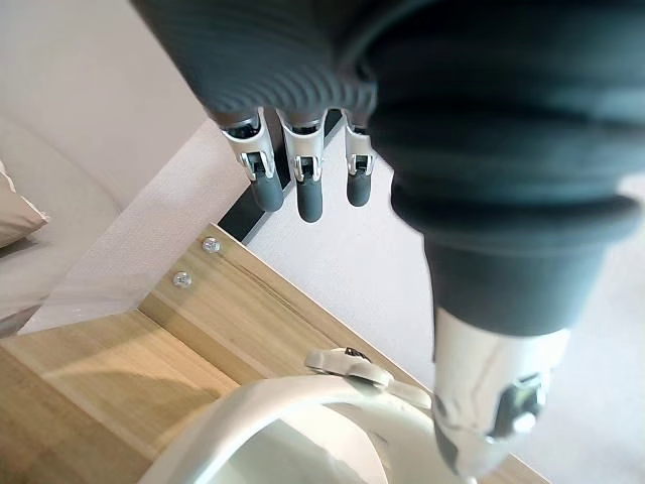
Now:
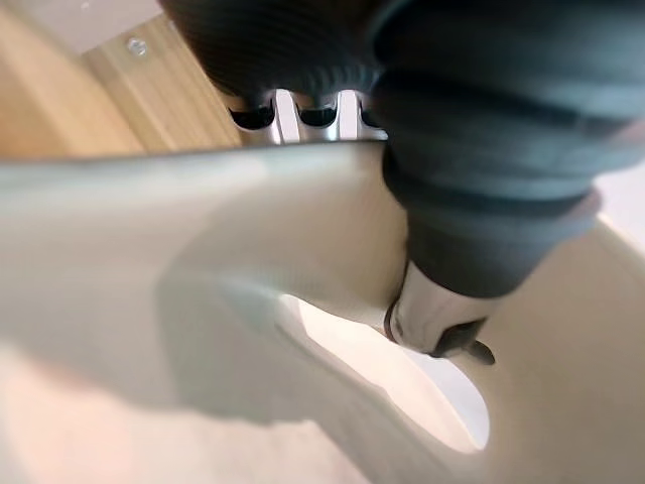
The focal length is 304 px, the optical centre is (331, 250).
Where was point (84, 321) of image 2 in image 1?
out of view
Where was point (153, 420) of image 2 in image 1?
out of view
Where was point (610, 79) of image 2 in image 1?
on the gripper
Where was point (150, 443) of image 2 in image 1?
out of view
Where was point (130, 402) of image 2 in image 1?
out of view
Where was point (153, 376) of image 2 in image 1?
out of view
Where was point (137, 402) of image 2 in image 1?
out of view
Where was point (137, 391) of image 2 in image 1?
out of view
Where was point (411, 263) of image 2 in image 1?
on the gripper
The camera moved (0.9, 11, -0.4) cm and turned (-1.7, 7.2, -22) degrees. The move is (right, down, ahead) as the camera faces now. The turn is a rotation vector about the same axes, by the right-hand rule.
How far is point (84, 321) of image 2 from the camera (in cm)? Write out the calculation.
Same point in image 1: out of view, so can't triangulate
Depth ≈ 12.4 cm
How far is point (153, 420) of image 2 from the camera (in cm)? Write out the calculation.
Same point in image 1: out of view, so can't triangulate
Depth ≈ 13.3 cm
